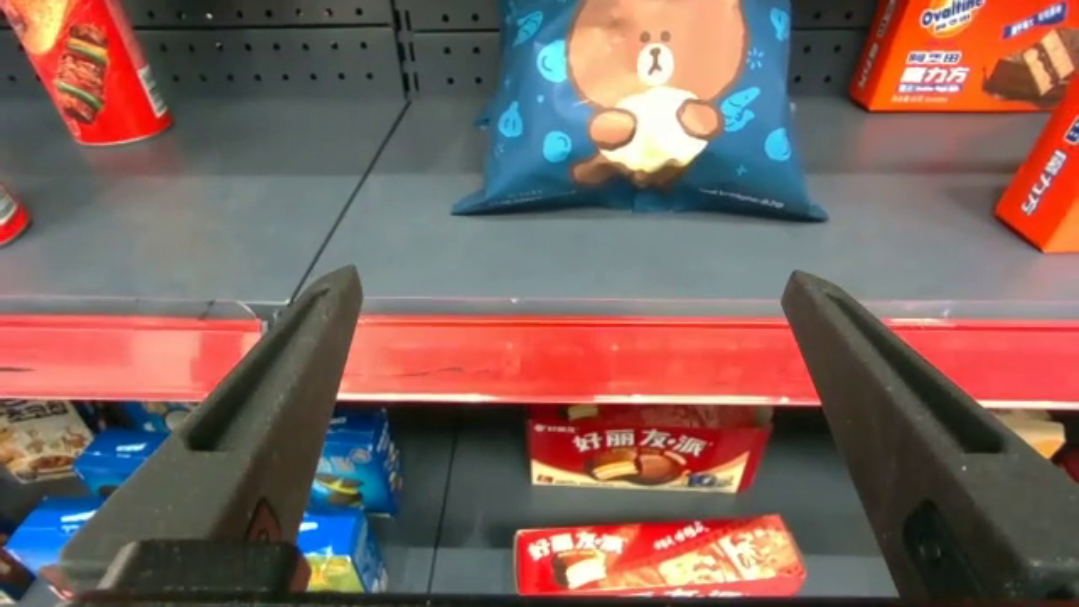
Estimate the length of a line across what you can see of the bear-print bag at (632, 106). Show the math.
True span ~ 16.3 cm
Endpoints: (490, 104), (790, 110)
Span in pixels = sqrt((790 - 490)**2 + (110 - 104)**2) = 300 px
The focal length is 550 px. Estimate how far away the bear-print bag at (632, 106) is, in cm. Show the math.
Distance from the camera = focal length * true span / span in pixels = 550 * 16.3 / 300 = 29.9 cm
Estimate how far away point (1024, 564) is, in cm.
6.2
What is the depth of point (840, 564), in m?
0.60
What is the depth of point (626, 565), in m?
0.49
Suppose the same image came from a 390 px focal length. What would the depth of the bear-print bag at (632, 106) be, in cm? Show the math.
Distance from the camera = focal length * true span / span in pixels = 390 * 16.3 / 300 = 21.2 cm
